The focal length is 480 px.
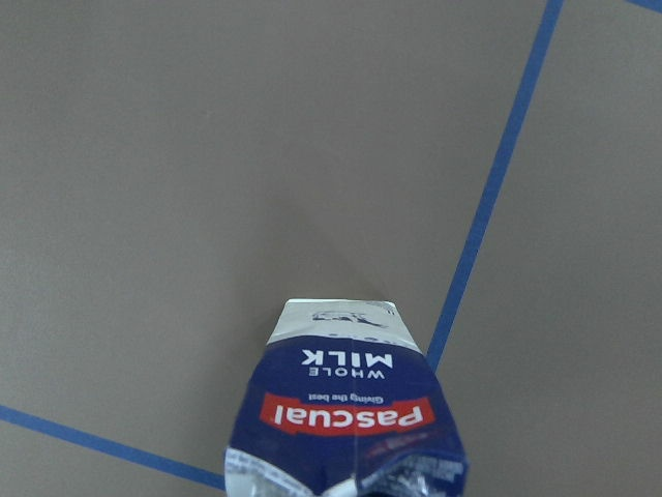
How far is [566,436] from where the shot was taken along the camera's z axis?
33.6 cm

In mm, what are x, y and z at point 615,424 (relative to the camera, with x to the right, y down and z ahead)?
(199, 121, 335)

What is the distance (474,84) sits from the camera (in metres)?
0.316

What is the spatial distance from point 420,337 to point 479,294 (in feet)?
0.162

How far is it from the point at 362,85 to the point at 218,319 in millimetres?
184

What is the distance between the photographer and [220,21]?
0.314 m

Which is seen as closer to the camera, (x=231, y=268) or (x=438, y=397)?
(x=438, y=397)

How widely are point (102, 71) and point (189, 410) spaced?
0.236 meters

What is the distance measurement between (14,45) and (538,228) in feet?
1.210

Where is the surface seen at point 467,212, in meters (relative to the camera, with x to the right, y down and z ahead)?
(0.091, -0.026, 0.323)

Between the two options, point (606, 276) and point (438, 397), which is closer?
point (438, 397)

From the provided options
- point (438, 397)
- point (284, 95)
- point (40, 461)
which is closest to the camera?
point (438, 397)

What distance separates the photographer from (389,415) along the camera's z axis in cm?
16.4

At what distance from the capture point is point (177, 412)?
0.336 m

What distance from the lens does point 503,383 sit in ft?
1.092

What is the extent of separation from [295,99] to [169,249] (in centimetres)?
13.1

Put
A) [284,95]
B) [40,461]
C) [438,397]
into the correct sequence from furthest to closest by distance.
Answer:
[40,461], [284,95], [438,397]

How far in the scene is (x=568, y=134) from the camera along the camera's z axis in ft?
1.045

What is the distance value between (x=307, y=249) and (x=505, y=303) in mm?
140

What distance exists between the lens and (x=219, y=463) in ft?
1.111

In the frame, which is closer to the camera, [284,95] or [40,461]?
[284,95]

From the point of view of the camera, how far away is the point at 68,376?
334 millimetres

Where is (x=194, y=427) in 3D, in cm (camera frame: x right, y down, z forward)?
(-9.6, 12.3, 33.7)
